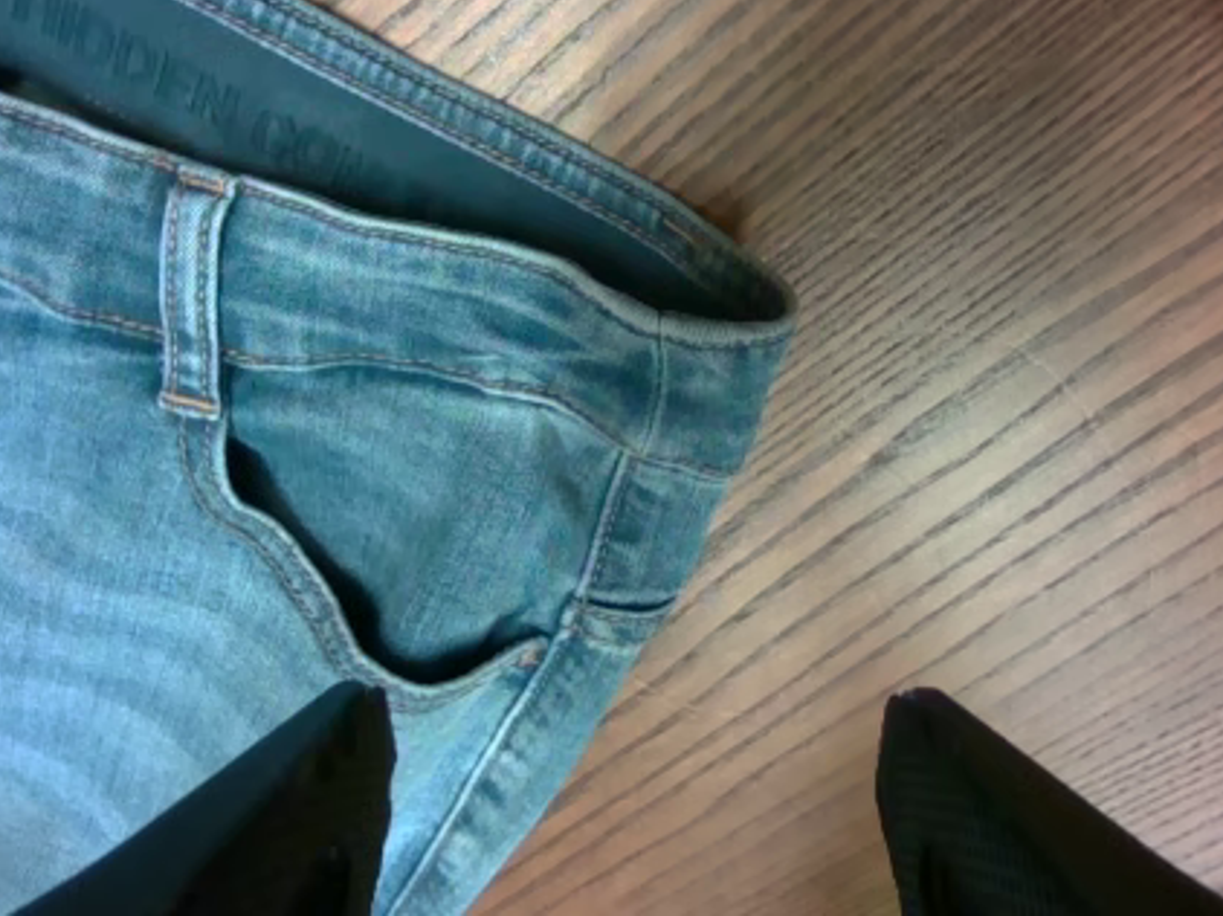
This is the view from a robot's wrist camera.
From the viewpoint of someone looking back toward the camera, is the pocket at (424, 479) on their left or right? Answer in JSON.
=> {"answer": "right"}
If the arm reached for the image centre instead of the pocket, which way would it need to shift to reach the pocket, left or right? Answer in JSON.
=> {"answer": "left"}
